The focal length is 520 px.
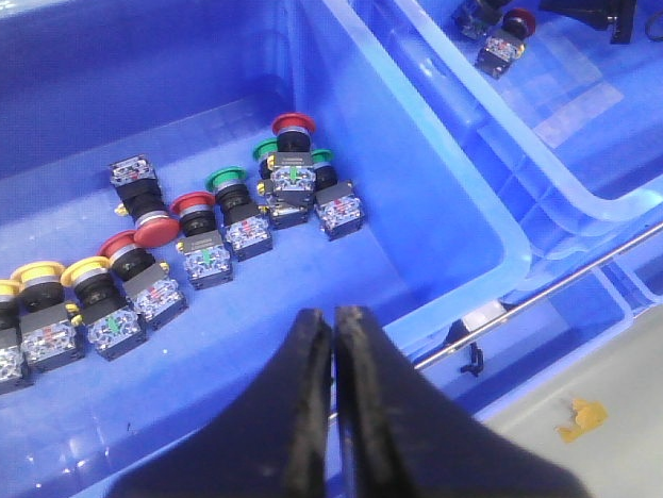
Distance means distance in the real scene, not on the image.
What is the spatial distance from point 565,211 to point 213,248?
26.3 cm

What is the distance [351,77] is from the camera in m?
0.383

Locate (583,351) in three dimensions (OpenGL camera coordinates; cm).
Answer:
(42.6, -17.3, -89.8)

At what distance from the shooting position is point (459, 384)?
997 millimetres

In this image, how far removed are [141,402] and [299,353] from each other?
0.336 metres

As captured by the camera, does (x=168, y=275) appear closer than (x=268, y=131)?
Yes

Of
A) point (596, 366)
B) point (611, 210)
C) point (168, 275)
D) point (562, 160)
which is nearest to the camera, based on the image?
point (611, 210)

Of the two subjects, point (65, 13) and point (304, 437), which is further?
point (65, 13)

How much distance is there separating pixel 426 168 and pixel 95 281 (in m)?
0.261

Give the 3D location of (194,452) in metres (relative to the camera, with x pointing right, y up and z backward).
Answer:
(-0.018, -0.026, -0.069)

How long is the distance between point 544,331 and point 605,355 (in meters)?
0.351

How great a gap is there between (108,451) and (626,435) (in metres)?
1.197

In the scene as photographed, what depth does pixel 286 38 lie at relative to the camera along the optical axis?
1.515 feet

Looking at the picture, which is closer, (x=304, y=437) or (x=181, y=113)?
(x=304, y=437)

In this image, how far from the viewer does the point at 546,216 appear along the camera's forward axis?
0.349 meters

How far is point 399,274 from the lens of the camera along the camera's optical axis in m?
0.451

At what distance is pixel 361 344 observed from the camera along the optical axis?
10.5cm

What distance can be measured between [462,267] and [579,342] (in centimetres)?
75.6

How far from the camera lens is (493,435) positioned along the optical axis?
0.072 metres

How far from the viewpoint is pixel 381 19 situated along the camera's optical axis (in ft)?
1.339

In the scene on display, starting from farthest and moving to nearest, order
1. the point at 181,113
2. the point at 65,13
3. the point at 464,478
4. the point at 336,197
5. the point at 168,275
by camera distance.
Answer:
the point at 181,113 → the point at 336,197 → the point at 168,275 → the point at 65,13 → the point at 464,478

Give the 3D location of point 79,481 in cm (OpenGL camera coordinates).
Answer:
(-17.5, -16.0, -37.2)

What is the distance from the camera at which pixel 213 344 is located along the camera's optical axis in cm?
42.1
